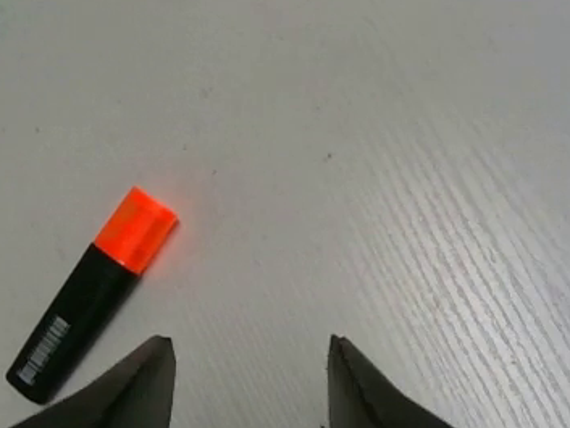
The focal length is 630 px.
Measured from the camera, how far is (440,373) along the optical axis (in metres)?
0.250

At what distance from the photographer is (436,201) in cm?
27.3

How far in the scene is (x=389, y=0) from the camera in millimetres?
309

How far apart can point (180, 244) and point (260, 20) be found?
11.8 centimetres

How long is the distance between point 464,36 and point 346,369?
21.5 centimetres

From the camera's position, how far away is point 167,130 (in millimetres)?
311

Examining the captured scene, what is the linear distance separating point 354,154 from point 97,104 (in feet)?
0.438

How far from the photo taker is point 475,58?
29.1 centimetres

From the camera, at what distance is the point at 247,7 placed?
0.324 metres

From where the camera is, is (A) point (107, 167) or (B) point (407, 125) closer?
(B) point (407, 125)

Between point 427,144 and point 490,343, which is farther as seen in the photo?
point 427,144

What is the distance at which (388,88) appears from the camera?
295 millimetres

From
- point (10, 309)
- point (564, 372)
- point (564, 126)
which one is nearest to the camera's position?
point (564, 372)

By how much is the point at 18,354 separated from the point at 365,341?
155 millimetres

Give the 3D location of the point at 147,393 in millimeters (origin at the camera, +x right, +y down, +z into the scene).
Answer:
(-27, 35, 122)

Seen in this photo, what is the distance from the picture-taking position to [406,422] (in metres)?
0.093

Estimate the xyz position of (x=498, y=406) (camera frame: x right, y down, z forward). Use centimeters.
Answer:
(8.4, 7.5, 24.2)

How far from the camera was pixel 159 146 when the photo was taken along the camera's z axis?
0.309m

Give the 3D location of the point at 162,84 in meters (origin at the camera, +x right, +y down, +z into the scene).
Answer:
(-0.061, -0.063, 0.320)

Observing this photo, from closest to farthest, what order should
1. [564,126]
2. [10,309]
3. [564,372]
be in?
[564,372]
[564,126]
[10,309]

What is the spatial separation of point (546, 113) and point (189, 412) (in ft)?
0.654

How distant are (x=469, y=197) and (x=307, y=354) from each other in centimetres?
9.5

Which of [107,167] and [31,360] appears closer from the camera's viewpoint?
[31,360]
